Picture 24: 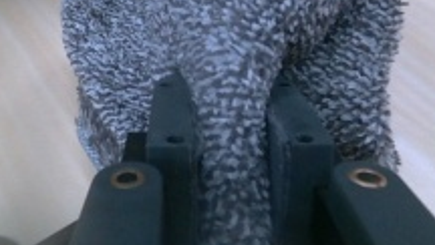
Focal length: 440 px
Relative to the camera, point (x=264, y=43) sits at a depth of 8.8cm.
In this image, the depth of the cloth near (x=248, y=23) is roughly 8.9cm.
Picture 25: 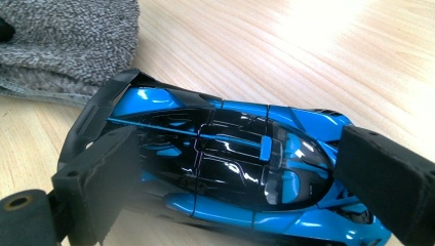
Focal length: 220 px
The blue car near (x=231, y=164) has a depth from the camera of 9.3cm.
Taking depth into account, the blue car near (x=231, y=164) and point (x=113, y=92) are 7.2cm apart.
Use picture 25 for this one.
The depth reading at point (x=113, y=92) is 11.5cm.
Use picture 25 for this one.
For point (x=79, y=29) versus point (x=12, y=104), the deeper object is point (x=12, y=104).
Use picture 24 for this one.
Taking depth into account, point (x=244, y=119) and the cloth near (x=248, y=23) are 2.1cm apart.
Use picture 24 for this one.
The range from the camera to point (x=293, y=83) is 10.2cm.
